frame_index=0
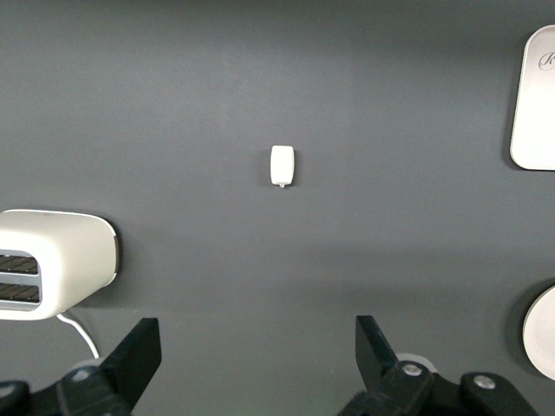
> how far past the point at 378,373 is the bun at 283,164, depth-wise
0.428 m.
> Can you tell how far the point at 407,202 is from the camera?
0.578 m.
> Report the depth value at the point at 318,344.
0.625 m.
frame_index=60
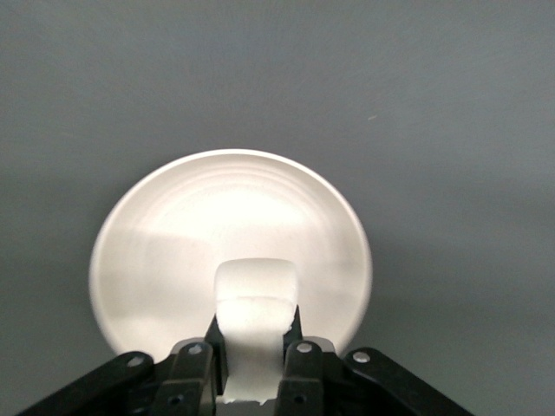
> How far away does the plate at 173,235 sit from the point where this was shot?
0.256 m.
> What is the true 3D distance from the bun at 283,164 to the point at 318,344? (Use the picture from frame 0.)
0.341 m.
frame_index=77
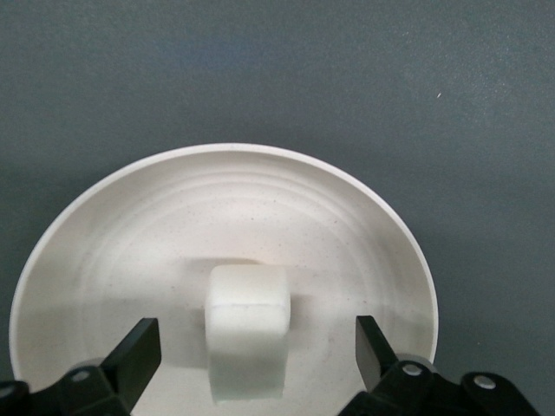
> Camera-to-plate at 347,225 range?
0.169 m.
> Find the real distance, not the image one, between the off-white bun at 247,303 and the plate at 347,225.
0.063 m.
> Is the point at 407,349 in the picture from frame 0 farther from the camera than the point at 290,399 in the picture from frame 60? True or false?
True.
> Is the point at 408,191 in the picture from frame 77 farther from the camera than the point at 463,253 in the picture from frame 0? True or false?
False.
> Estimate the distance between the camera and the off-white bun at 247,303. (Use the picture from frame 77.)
0.143 m.
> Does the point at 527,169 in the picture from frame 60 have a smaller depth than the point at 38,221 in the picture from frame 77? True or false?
False.
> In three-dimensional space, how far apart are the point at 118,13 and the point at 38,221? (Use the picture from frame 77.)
0.107 m.
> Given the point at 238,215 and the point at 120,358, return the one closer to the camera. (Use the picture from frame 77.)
The point at 120,358.
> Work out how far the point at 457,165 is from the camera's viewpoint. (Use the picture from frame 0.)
0.565 m.
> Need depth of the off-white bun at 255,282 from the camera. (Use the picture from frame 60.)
0.138 m.
